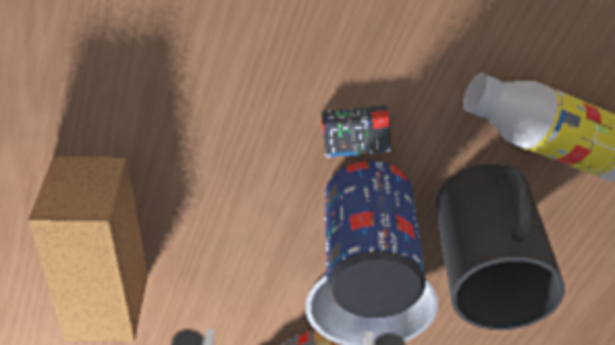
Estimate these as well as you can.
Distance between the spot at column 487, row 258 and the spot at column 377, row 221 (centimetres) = 8.4
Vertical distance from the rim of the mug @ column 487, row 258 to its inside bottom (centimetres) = 9.9
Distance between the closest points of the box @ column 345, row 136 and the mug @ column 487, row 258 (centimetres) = 6.6
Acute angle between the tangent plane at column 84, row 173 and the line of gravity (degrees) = 0
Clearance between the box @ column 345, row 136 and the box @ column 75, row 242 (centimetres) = 16.7
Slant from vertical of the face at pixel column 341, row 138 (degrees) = 90
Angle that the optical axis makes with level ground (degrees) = 49
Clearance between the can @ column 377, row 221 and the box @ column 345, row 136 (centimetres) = 1.7
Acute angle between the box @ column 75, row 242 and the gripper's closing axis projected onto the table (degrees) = 89
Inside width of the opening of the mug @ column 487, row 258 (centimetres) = 7.7
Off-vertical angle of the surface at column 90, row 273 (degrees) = 90
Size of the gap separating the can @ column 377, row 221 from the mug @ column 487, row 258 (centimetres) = 2.0
